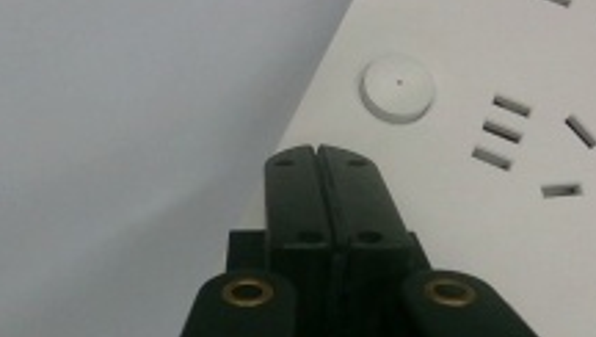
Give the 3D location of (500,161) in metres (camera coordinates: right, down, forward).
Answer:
(0.040, -0.001, 0.122)

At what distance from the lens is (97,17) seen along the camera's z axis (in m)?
0.17

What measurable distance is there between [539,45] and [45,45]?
12.3cm

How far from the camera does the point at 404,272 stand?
0.266 feet

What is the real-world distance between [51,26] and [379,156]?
0.10m

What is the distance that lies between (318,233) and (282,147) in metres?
0.03

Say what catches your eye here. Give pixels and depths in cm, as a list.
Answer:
- round white button (398, 87): 12.4 cm
- power strip (528, 92): 12.7 cm

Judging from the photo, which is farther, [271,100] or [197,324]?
[271,100]

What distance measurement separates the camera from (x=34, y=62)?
160 mm

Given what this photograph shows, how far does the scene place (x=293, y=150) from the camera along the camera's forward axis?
11.2 centimetres

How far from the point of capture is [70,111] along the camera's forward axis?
0.15 m

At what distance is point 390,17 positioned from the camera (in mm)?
133

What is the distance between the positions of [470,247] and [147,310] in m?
0.07

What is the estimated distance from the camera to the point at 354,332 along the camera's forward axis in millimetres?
83

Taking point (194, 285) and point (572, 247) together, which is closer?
point (572, 247)

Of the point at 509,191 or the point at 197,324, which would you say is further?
the point at 509,191

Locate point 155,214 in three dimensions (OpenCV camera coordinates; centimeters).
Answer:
(-3.4, 1.1, 14.3)

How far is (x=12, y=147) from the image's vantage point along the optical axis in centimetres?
14.9
